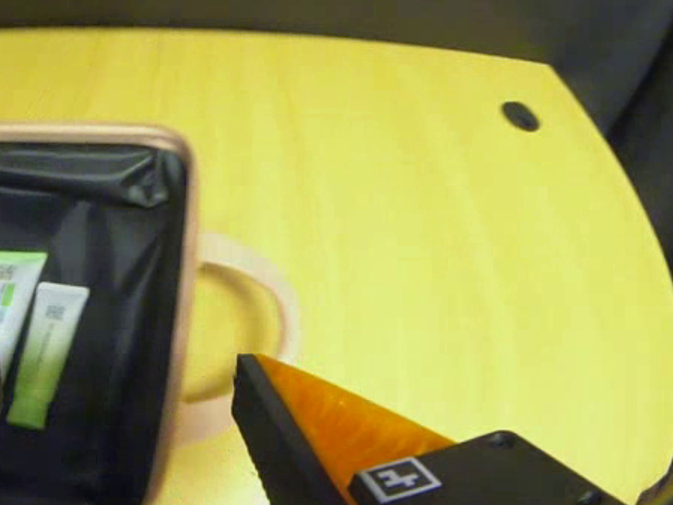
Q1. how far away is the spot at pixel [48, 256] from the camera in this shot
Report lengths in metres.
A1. roughly 0.32 meters

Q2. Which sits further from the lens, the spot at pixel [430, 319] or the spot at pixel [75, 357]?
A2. the spot at pixel [430, 319]

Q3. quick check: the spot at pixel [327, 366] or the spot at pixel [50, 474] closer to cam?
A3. the spot at pixel [50, 474]

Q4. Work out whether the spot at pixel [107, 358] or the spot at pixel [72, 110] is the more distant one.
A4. the spot at pixel [72, 110]

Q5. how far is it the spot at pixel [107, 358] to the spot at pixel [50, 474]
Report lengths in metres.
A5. roughly 0.10 meters

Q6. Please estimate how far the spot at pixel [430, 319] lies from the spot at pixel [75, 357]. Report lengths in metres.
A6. roughly 0.27 meters

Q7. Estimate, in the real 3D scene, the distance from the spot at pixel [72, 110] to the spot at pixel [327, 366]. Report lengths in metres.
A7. roughly 0.36 meters

